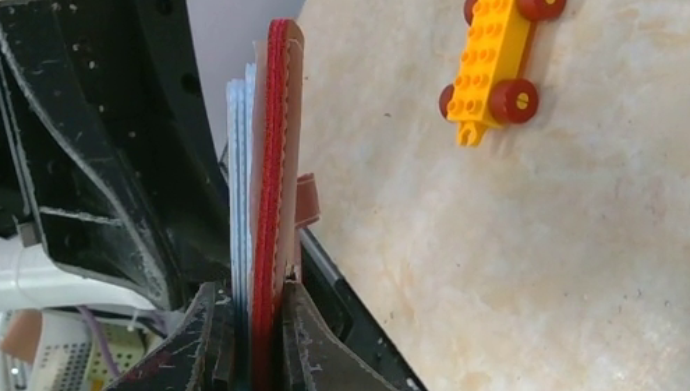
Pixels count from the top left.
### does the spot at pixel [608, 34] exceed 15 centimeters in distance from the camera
Yes

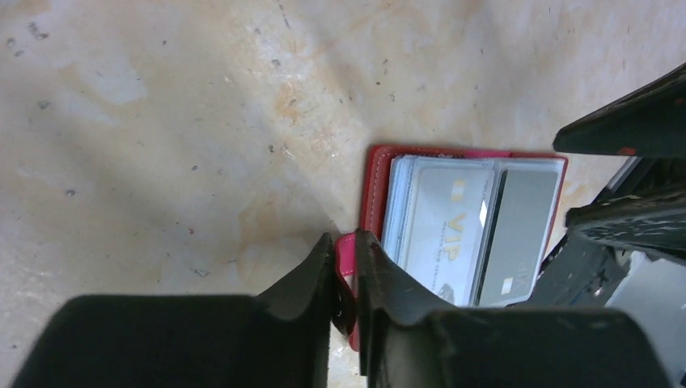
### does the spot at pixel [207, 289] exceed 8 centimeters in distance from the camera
Yes

